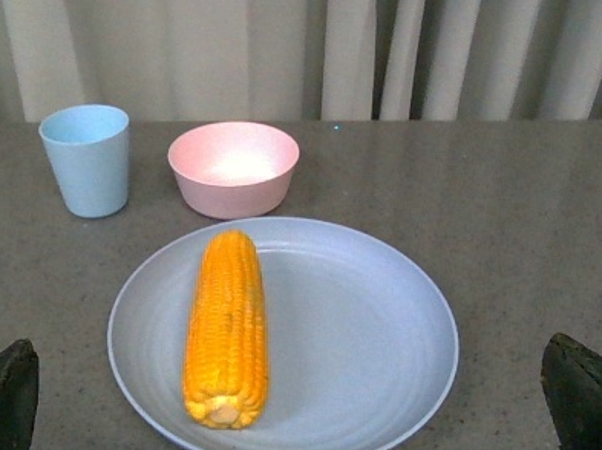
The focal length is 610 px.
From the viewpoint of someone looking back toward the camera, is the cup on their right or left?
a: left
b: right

b

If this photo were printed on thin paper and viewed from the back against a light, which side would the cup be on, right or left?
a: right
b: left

a

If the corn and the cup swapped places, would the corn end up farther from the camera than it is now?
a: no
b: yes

b

